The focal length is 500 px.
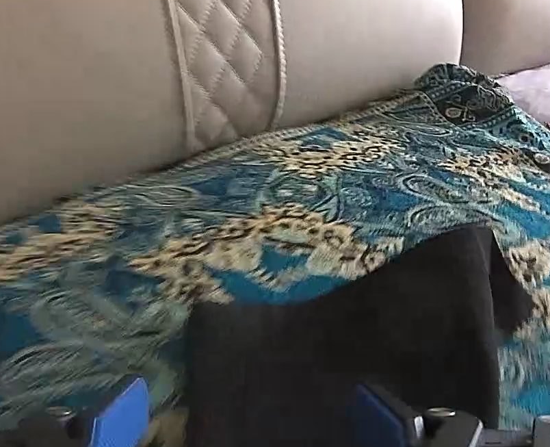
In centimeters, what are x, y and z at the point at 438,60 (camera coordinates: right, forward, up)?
(17.1, 49.7, 17.2)

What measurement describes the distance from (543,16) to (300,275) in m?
0.582

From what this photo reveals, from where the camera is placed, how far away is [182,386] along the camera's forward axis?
186 millimetres

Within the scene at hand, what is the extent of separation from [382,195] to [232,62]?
0.498 feet

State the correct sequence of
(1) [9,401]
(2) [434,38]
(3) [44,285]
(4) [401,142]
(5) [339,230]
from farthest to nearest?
(2) [434,38], (4) [401,142], (5) [339,230], (3) [44,285], (1) [9,401]

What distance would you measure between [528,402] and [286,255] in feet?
0.443

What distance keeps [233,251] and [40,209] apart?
0.536 ft

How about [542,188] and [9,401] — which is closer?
[9,401]

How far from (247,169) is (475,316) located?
204 mm

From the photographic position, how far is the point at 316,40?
39.8 cm

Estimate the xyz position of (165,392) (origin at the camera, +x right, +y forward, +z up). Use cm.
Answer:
(-4.1, 18.4, -6.4)

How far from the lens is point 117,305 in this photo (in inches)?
8.78

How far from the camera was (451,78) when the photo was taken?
45.9 centimetres

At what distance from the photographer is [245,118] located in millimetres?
392

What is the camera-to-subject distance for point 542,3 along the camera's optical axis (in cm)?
57.8

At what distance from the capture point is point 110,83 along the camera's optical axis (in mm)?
323

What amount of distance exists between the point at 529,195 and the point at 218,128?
231mm

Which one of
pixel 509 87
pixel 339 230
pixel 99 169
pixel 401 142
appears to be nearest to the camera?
pixel 339 230

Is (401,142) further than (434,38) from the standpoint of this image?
No

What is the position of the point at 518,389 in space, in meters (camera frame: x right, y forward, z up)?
(0.104, 0.191, -0.069)

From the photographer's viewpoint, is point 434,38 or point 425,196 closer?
point 425,196

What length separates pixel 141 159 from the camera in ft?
1.175

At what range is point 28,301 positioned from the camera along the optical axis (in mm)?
225
